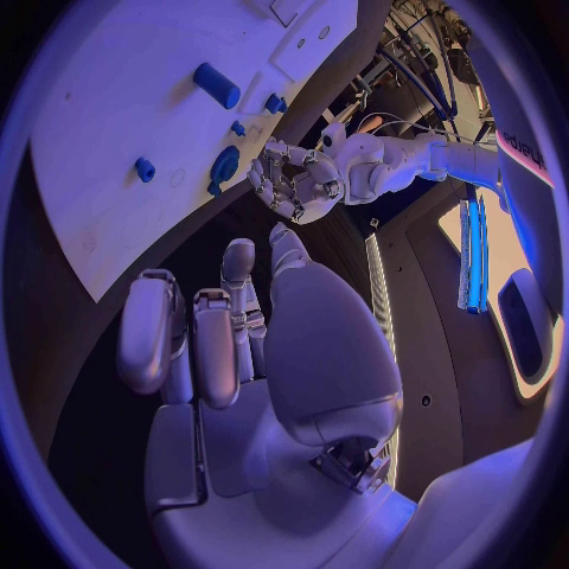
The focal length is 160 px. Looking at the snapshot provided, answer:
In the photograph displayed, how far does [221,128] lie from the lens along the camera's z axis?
0.157 meters

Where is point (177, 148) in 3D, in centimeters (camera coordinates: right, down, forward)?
(-10.6, -11.1, 12.1)

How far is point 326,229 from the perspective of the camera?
74.27 inches

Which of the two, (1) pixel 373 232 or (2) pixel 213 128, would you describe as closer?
(2) pixel 213 128

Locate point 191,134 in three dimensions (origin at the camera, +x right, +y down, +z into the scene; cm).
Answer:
(-9.3, -12.5, 12.3)

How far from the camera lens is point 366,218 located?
3272 mm

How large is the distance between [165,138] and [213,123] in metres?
0.067

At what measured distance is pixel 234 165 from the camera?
23.1cm

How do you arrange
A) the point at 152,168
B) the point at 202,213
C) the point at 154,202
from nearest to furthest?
1. the point at 152,168
2. the point at 154,202
3. the point at 202,213

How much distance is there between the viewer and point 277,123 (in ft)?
0.980

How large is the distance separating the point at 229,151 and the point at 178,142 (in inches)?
4.25

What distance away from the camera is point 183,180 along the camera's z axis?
168mm

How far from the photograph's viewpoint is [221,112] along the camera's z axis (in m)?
0.134

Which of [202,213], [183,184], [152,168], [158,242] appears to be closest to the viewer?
[152,168]

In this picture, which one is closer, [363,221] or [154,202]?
[154,202]

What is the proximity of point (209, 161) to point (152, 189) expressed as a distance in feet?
0.310

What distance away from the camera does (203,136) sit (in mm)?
142

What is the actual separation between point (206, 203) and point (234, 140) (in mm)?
136

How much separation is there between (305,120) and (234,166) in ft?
1.287

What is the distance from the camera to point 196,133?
0.128m

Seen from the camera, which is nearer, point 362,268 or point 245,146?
point 245,146

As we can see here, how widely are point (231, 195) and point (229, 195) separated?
0.057 ft

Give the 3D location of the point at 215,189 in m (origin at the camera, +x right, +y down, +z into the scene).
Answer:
(-0.113, -0.131, 0.244)
